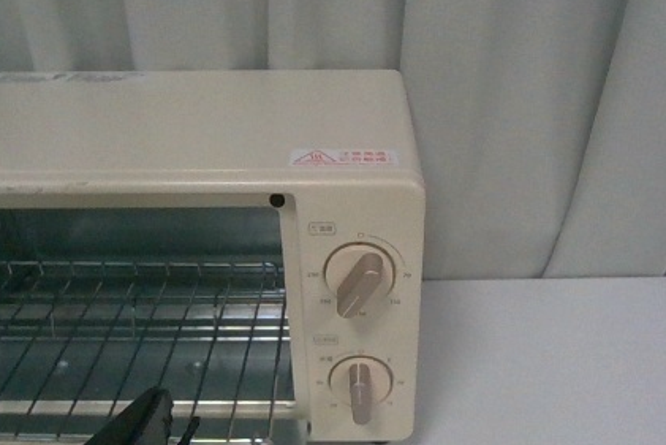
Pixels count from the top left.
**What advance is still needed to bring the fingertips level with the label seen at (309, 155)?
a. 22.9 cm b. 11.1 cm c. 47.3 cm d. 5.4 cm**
a

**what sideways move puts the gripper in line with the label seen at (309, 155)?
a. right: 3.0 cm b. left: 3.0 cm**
b

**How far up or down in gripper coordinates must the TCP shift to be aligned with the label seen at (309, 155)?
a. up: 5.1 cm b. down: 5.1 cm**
b

